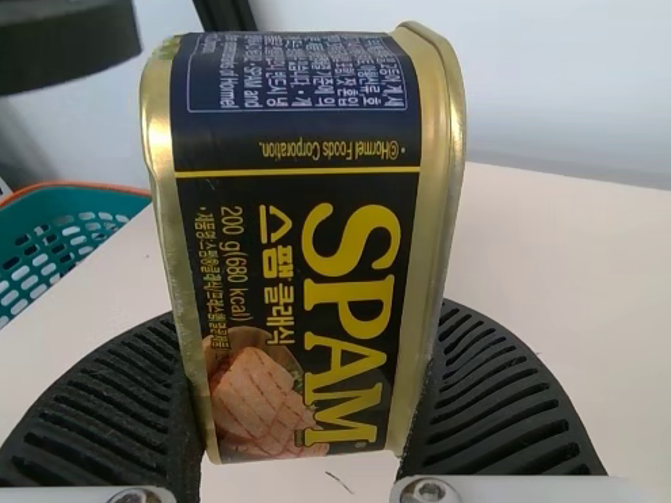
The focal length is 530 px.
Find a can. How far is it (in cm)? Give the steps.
Pixel: (301, 243)
Edge pixels: (161, 251), (451, 236)
Size in pixels = sqrt((451 - 161)**2 + (251 - 236)**2) = 290 px
True size ~ 4.6 cm
Distance from the camera = focal length * true size / size in pixels = 530 * 4.6 / 290 = 8.4 cm
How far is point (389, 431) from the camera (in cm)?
11.0
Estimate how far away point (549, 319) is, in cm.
35.9
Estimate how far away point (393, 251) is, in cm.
8.5
